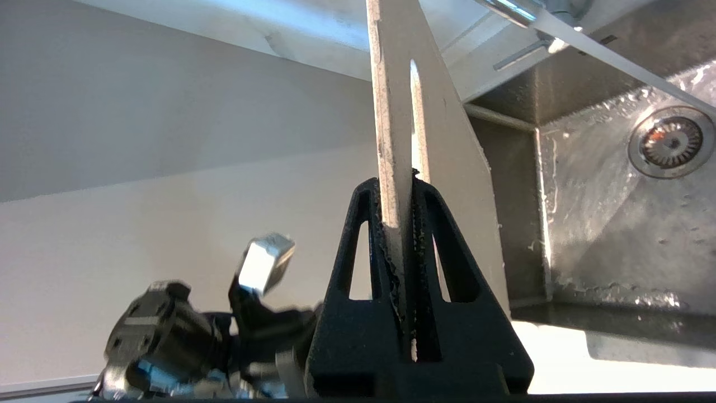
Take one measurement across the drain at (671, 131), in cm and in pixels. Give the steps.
Physical size ≈ 11.4 cm
Edge pixels: (671, 107), (671, 177)
Apparent size = 177 - 107 = 70 px
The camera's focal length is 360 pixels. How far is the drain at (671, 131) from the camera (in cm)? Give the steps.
Depth = focal length × physical size / apparent size = 360 × 11.4 / 70 = 58.6 cm
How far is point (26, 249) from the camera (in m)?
0.506
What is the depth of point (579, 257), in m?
0.678
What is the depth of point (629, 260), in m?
0.603
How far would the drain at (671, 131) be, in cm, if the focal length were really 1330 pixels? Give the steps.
Depth = focal length × physical size / apparent size = 1330 × 11.4 / 70 = 216.6 cm
